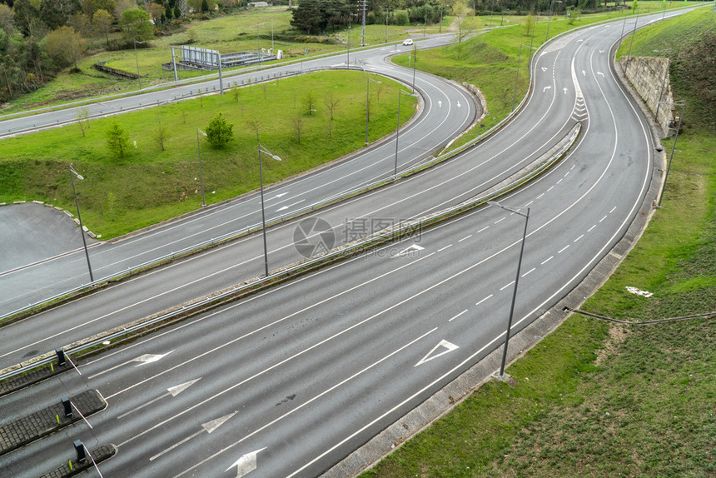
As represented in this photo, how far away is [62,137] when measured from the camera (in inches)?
2761

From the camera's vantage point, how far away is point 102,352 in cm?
3278

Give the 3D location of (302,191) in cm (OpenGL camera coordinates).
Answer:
(-721, 623, -6228)

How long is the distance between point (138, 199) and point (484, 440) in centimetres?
5091

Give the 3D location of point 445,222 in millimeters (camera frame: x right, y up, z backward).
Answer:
(9194, 1699, -50094)

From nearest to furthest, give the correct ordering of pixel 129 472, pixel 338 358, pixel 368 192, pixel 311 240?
pixel 129 472 → pixel 338 358 → pixel 311 240 → pixel 368 192

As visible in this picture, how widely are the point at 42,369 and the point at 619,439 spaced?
34.8 meters

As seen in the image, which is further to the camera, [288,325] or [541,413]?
[288,325]

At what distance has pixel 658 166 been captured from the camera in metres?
61.0

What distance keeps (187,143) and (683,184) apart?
65.1 meters

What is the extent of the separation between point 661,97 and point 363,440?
7177 cm

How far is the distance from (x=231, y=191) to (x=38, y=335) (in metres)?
31.6

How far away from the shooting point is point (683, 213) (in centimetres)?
5116

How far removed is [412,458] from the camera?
2541cm

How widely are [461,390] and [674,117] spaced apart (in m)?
60.9

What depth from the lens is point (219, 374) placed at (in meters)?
30.8

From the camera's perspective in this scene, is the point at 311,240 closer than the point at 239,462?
No

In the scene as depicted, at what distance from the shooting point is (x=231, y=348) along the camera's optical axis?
33062mm

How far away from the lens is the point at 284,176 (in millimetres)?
66875

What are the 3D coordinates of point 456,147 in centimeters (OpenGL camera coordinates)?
(1447, 1337, -7019)

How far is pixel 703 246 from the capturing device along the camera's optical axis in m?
43.7

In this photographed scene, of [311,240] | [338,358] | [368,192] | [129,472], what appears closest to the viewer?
[129,472]

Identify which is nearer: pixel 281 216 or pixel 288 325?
pixel 288 325
